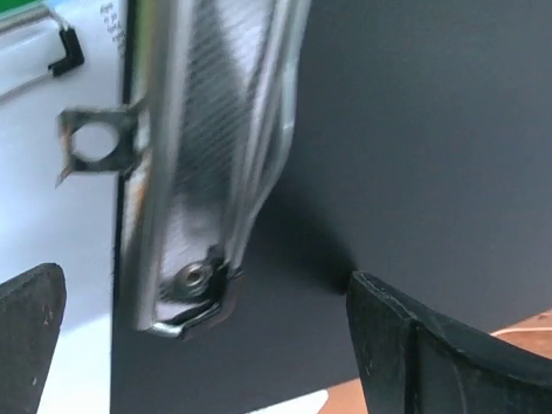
Which is closer: point (154, 192), point (222, 384)?

Point (154, 192).

Report the depth value at point (442, 197). A rough figure will do. Spell it out.

Fifteen centimetres.

Camera-wise, point (367, 101) or point (288, 288), which is closer?

Point (367, 101).

What's the distance from my viewpoint to point (496, 179)? A rough figure will do. Spell it out.

Sixteen centimetres.

What's the distance to point (430, 266) from the camera position? A rough figure will do. Spell it out.

Seventeen centimetres.

Find the real distance, not the image one, between point (222, 384) and point (367, 101). A rough figure will do. Spell it out.

Nine centimetres.

Quick check: how far is point (442, 197) from point (496, 179)? A rough figure will do. Spell it out.

Two centimetres.

